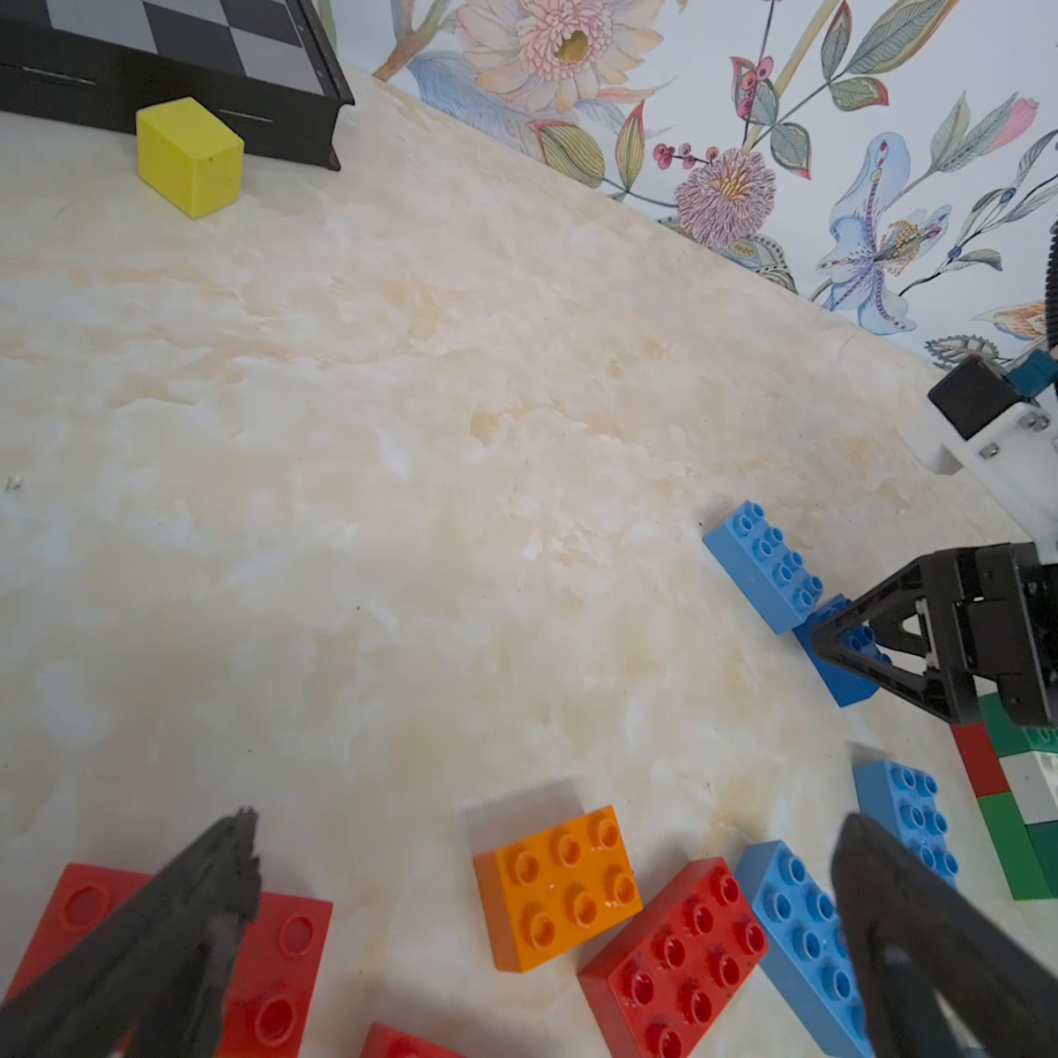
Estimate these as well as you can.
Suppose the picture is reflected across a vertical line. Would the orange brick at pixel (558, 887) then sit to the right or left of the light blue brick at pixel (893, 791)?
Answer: right
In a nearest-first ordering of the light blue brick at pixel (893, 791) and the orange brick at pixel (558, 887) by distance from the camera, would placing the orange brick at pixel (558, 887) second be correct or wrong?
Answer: wrong
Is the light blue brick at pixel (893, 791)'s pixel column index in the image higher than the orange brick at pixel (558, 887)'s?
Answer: yes
